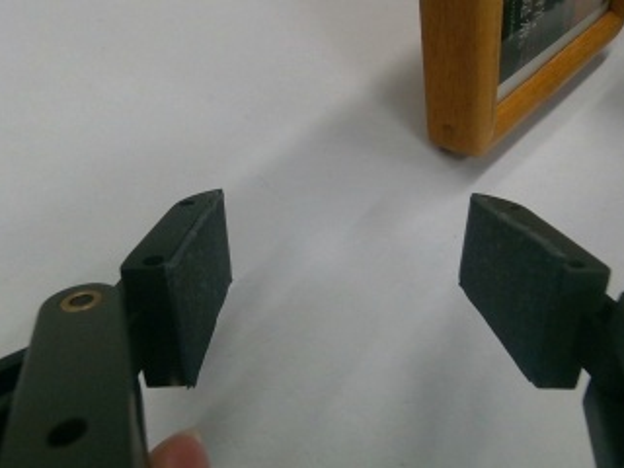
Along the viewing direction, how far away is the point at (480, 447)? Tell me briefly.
109 millimeters, roughly.
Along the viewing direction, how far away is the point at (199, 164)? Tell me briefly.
145 millimeters, roughly.
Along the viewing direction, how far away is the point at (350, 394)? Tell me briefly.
112 millimeters, roughly.
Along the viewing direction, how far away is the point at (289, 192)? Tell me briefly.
143 millimeters, roughly.
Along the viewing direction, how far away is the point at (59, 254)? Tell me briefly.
125 millimeters, roughly.
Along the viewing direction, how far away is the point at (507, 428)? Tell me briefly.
112 millimeters, roughly.
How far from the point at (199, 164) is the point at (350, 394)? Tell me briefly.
Around 89 millimeters, point to point.
